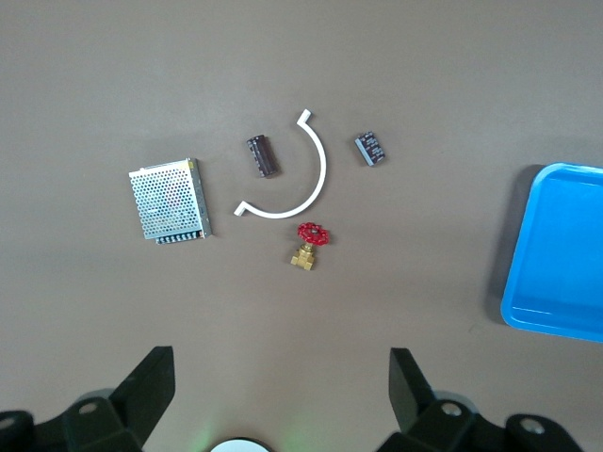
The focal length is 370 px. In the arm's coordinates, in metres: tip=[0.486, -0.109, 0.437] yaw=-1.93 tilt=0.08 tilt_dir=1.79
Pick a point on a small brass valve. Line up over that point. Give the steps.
Small brass valve: pixel (308, 245)
Going straight down, the gripper lands at: (315, 234)
Gap right in the image ≈ -0.013 m
Gap up in the image ≈ -0.020 m
Image right, in the arm's axes = (cos(yaw), sin(yaw)) = (cos(-1.93), sin(-1.93)) = (-0.352, -0.936)
Image up, in the arm's axes = (-sin(yaw), cos(yaw)) = (0.936, -0.352)
Move = gap right × image right + gap up × image up = -0.013 × (-0.352, -0.936) + (-0.020) × (0.936, -0.352) = (-0.014, 0.019) m
Target = tip + move = (0.486, -0.109) + (-0.014, 0.019) = (0.472, -0.090) m
Distance to move = √((-0.014)² + 0.019²) = 0.024 m
Lined up to begin with (within 0.02 m)? 0.024 ≥ 0.02, so no
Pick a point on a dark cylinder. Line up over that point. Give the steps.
Dark cylinder: pixel (262, 155)
Going straight down, the gripper lands at: (315, 234)
Gap right in the image ≈ -0.081 m
Gap up in the image ≈ 0.124 m
Image right, in the arm's axes = (cos(yaw), sin(yaw)) = (cos(-1.93), sin(-1.93)) = (-0.352, -0.936)
Image up, in the arm's axes = (-sin(yaw), cos(yaw)) = (0.936, -0.352)
Move = gap right × image right + gap up × image up = -0.081 × (-0.352, -0.936) + 0.124 × (0.936, -0.352) = (0.145, 0.032) m
Target = tip + move = (0.486, -0.109) + (0.145, 0.032) = (0.631, -0.077) m
Distance to move = √(0.145² + 0.032²) = 0.148 m
Lined up to begin with (within 0.02 m)? 0.148 ≥ 0.02, so no
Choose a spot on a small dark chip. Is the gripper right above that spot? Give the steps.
Small dark chip: pixel (369, 147)
Going straight down, the gripper lands at: (315, 234)
Gap right in the image ≈ 0.083 m
Gap up in the image ≈ 0.132 m
Image right, in the arm's axes = (cos(yaw), sin(yaw)) = (cos(-1.93), sin(-1.93)) = (-0.352, -0.936)
Image up, in the arm's axes = (-sin(yaw), cos(yaw)) = (0.936, -0.352)
Move = gap right × image right + gap up × image up = 0.083 × (-0.352, -0.936) + 0.132 × (0.936, -0.352) = (0.094, -0.124) m
Target = tip + move = (0.486, -0.109) + (0.094, -0.124) = (0.580, -0.233) m
Distance to move = √(0.094² + (-0.124)²) = 0.156 m
Lined up (within 0.02 m)? 0.156 ≥ 0.02, so no
